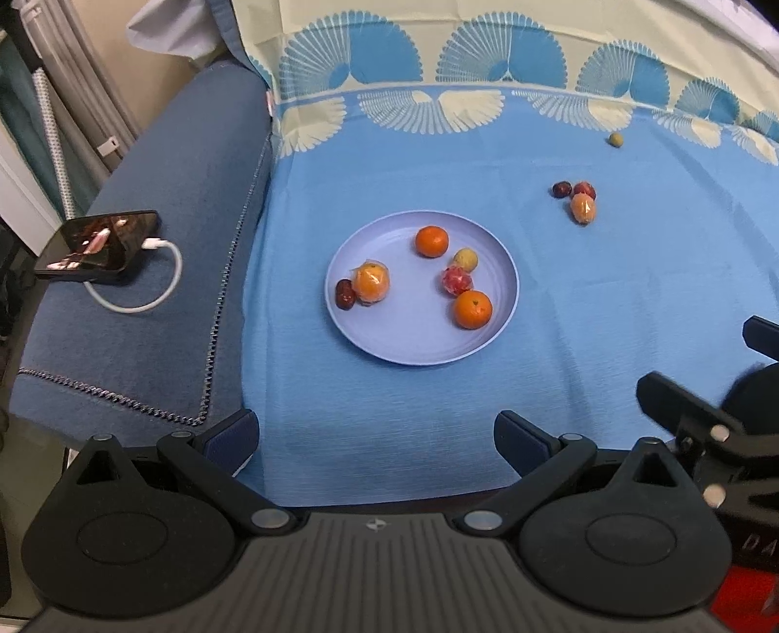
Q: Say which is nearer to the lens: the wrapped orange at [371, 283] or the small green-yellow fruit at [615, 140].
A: I'd say the wrapped orange.
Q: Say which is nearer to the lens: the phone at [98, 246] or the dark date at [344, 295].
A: I'd say the phone.
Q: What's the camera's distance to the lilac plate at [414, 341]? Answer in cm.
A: Looks like 35.3 cm.
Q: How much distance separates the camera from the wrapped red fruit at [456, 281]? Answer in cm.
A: 35.5 cm, roughly.
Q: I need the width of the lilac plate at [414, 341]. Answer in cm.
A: Just about 19.9 cm.
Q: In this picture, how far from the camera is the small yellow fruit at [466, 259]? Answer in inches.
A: The depth is 14.7 in.
